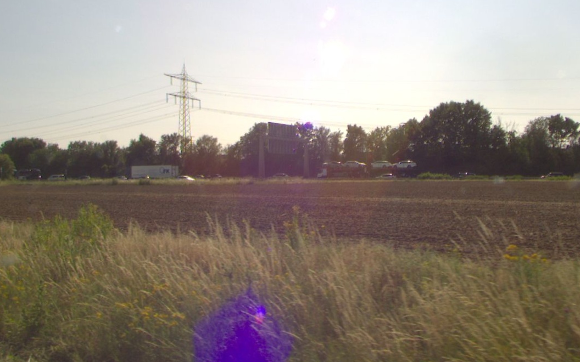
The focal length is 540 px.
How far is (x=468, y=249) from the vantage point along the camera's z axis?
9626 mm

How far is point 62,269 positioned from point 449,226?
8712 mm

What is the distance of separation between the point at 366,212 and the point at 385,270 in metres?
11.0

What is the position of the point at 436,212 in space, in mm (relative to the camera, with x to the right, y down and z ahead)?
(4537, 940, 16852)

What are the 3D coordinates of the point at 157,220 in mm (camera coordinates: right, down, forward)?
(-3674, 1063, 14884)

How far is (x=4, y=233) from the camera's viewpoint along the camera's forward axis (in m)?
10.7

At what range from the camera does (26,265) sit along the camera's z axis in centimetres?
684

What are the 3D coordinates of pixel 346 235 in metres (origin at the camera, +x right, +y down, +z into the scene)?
(1.20, 1.10, 11.48)

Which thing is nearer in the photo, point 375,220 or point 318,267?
point 318,267

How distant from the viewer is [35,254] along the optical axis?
7.53 m

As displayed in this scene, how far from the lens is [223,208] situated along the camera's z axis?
745 inches

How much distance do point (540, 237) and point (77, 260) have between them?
8.61 m

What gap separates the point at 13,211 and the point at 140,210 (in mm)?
4665

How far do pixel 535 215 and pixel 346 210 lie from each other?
18.0 ft

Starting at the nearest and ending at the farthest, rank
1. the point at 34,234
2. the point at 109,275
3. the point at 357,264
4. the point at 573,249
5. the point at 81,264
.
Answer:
the point at 357,264 → the point at 109,275 → the point at 81,264 → the point at 34,234 → the point at 573,249

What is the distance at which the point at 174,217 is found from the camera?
1565cm

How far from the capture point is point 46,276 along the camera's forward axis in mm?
7023

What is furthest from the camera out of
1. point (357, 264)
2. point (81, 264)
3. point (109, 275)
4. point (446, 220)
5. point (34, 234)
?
point (446, 220)

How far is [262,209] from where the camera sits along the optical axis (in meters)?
18.2

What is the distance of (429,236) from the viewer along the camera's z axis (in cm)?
1106

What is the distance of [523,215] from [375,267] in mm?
11349

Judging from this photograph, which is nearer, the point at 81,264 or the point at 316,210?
the point at 81,264

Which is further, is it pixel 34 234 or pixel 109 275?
pixel 34 234
